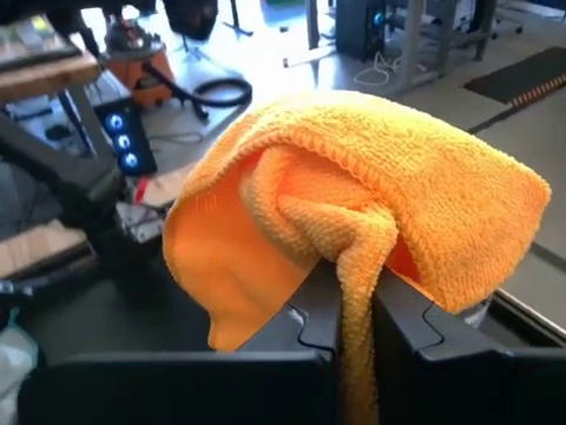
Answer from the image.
If I'm looking through this camera, how far away is the orange towel at pixel (x=415, y=177)? around 0.3 feet
If I'm looking through this camera, how far away is the spot at pixel (x=203, y=74)? around 11.7 feet
If I'm looking through this camera, how far away is the spot at pixel (x=197, y=334)? around 1.7 feet
